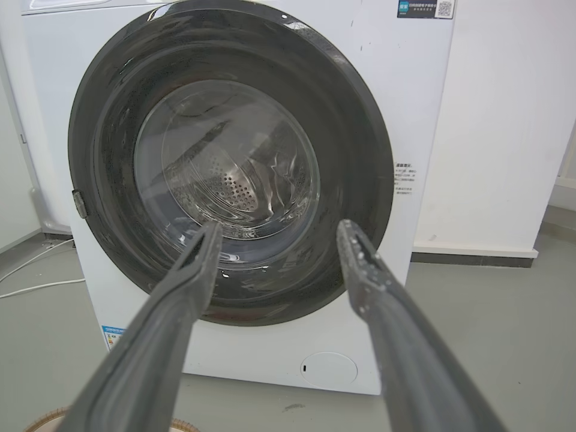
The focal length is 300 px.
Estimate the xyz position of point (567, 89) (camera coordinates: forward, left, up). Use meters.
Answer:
(0.855, -0.817, 0.370)

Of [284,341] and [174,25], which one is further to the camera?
[284,341]

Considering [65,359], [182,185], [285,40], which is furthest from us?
[65,359]

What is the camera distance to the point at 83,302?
0.93m

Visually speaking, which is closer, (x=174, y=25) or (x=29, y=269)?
(x=174, y=25)

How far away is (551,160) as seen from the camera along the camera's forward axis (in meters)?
0.94

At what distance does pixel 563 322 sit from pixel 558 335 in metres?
0.07

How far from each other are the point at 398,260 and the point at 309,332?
8.93 inches

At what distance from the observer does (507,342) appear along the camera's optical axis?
80.5 centimetres

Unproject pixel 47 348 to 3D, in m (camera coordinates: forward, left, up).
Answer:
(0.750, 0.654, -0.361)

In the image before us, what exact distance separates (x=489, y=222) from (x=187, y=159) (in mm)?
1041

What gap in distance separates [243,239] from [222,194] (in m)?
0.09

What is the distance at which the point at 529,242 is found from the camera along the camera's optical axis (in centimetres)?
106.4

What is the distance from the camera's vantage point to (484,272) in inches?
43.60

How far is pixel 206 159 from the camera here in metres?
0.49

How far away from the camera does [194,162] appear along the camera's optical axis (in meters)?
0.49

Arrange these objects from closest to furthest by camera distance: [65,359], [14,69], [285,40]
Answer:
[285,40] < [65,359] < [14,69]

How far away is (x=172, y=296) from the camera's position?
76 mm

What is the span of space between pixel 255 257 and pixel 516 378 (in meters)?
0.71

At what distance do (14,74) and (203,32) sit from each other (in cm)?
116.2

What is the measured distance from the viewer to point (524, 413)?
2.051ft

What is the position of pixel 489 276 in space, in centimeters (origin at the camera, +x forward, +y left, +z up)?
(108.0, -72.4, -21.9)
